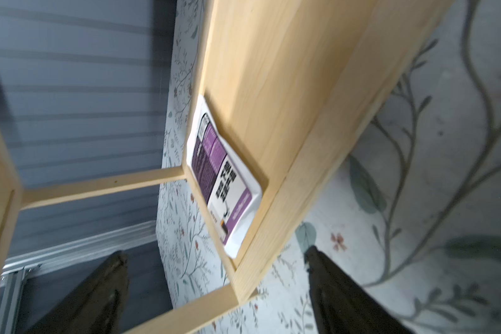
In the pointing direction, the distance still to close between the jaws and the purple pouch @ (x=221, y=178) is 11 cm.
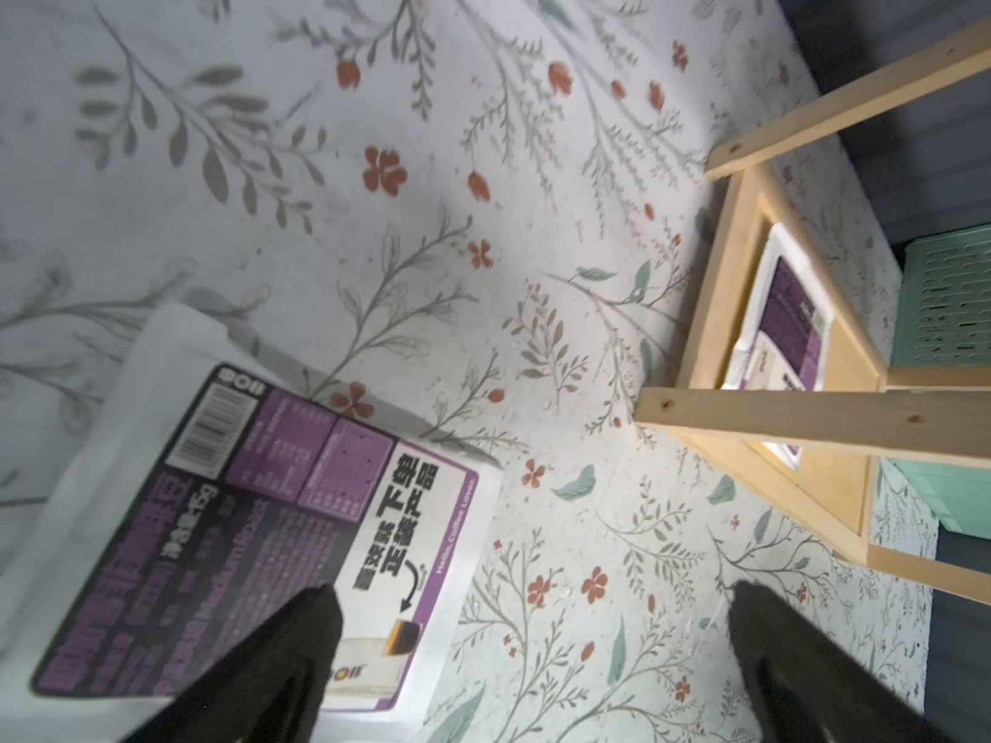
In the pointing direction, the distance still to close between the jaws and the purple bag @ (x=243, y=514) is 2 cm.
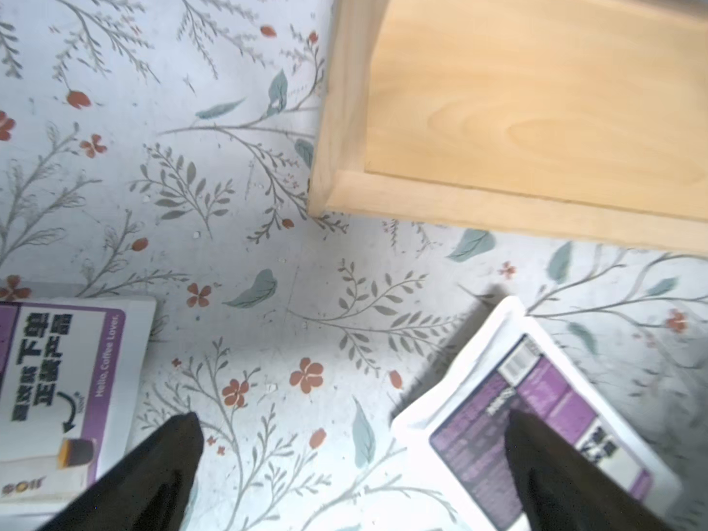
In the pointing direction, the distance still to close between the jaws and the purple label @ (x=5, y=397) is 3 cm.
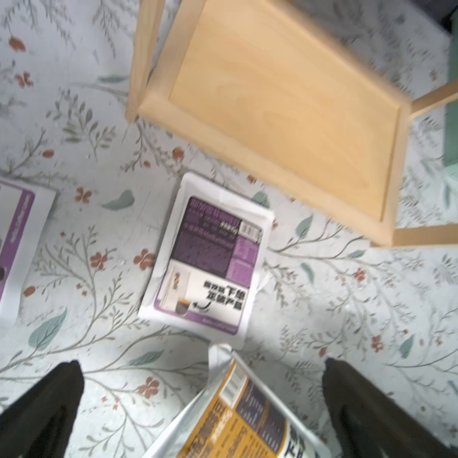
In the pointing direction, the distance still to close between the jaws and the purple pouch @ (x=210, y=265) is 12 cm.
